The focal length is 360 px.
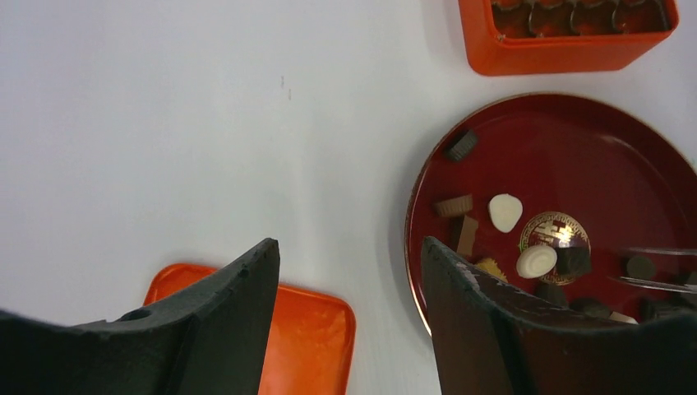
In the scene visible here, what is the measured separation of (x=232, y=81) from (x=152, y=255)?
186 millimetres

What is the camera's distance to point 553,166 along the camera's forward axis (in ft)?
1.17

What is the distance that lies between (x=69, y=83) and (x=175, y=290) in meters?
0.24

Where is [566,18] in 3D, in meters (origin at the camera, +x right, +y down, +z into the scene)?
(0.207, -0.176, 0.343)

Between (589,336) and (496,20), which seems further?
(496,20)

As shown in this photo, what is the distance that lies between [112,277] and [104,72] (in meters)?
0.21

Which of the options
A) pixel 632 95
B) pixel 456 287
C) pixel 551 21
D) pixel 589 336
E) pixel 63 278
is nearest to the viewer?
pixel 589 336

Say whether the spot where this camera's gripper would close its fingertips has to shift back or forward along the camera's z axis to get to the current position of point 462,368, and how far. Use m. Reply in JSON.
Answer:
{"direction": "back", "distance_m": 0.057}

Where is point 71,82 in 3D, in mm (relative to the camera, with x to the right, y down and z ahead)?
(-284, -116, 354)

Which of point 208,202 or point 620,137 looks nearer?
point 208,202

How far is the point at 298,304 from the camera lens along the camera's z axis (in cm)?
32.0

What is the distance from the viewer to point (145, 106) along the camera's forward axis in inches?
13.87

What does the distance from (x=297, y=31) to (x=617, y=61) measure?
0.34 metres

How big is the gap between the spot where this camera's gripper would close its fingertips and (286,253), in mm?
194

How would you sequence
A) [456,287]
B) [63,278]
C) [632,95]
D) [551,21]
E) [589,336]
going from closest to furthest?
[589,336] → [456,287] → [63,278] → [551,21] → [632,95]

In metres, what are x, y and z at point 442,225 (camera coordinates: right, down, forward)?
(0.083, 0.025, 0.335)

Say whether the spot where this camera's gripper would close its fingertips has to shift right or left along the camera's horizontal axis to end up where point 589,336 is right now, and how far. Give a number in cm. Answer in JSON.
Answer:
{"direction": "right", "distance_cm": 3.1}

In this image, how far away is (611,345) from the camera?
0.142 ft

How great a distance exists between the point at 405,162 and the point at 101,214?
29.3 centimetres

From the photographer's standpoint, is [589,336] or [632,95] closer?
[589,336]

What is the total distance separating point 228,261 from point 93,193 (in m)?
0.14

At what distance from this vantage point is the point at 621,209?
1.151ft

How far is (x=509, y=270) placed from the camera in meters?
0.33

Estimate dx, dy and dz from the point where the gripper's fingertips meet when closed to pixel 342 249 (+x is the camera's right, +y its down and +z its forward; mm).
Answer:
(-9, 29, 184)

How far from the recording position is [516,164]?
354 millimetres

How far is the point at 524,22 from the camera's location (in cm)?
34.1

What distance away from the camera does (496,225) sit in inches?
12.78
